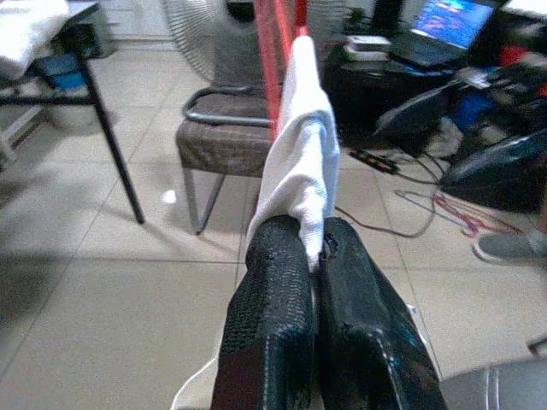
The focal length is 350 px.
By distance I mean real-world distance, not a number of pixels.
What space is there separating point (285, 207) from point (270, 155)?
2.0 centimetres

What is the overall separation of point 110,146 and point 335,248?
1.129m

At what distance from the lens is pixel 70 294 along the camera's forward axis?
105.4 centimetres

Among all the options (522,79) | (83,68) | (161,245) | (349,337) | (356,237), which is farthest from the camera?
(161,245)

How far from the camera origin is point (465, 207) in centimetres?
140.1

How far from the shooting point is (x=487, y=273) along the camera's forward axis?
1175 millimetres

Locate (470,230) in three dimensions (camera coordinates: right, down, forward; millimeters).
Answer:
(729, 104, 1317)

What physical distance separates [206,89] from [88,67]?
359 mm

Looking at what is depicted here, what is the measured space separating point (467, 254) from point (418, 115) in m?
1.133

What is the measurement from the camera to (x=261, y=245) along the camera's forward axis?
0.246ft

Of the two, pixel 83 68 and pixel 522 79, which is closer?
pixel 522 79

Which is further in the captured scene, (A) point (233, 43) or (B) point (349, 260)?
(A) point (233, 43)

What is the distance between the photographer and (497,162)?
0.223 m

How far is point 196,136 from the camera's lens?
3.240 ft

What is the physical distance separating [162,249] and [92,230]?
0.938 feet

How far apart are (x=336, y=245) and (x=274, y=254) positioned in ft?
0.043

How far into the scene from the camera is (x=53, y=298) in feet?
3.422

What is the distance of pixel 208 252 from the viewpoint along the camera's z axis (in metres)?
1.192

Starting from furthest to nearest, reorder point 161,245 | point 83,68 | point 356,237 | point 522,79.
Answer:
point 161,245, point 83,68, point 522,79, point 356,237

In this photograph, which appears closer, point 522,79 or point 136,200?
point 522,79

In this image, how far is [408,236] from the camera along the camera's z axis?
4.211 ft

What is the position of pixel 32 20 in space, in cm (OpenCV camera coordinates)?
(-48.6, -36.1, 68.6)

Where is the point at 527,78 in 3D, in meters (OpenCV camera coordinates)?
(0.171, -0.086, 0.239)
